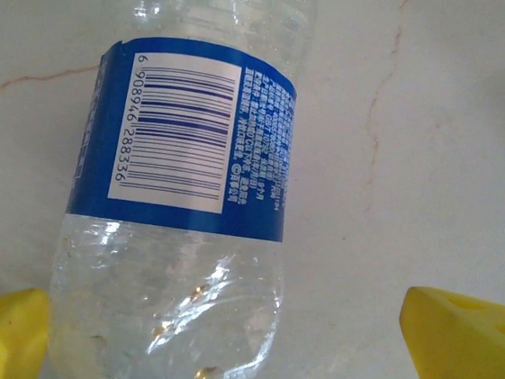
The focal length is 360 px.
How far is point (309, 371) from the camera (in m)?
0.136
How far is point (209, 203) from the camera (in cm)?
7.3
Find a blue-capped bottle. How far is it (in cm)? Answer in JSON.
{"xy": [166, 283], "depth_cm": 7.5}
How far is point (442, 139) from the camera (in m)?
0.181
